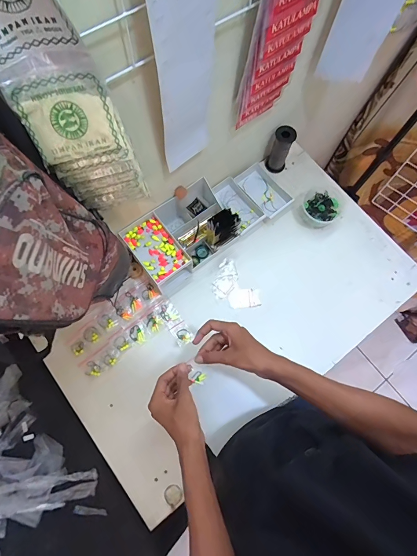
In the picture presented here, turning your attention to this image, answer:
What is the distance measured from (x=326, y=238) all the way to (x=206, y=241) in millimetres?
327

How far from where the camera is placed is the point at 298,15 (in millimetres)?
454

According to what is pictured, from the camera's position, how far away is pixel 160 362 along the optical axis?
70.4 cm

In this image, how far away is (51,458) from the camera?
623 millimetres

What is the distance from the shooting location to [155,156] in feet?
1.846

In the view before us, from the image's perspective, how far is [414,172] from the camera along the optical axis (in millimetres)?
942

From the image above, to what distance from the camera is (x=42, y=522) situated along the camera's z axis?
591 mm

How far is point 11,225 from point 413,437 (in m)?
0.509

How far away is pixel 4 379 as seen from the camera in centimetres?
66.4

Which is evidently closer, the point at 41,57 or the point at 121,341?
the point at 41,57

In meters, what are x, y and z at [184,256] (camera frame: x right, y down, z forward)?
(-0.051, -0.045, 0.688)

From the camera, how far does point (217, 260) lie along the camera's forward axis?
2.521 ft

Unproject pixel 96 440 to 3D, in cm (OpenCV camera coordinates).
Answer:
(-22.5, 32.6, 65.4)

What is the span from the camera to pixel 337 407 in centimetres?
45.3

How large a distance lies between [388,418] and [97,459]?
529 millimetres

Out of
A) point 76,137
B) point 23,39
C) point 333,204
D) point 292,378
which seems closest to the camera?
point 23,39

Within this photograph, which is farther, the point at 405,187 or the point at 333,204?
the point at 405,187

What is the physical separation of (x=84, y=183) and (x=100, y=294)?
0.700 feet

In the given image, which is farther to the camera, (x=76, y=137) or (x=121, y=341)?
(x=121, y=341)

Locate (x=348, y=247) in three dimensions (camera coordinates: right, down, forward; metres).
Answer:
(0.356, -0.078, 0.828)

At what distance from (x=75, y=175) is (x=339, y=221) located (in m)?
0.650

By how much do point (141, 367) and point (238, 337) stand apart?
0.269 metres

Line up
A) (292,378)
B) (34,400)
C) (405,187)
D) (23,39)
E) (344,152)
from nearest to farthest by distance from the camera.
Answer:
(23,39)
(292,378)
(34,400)
(405,187)
(344,152)
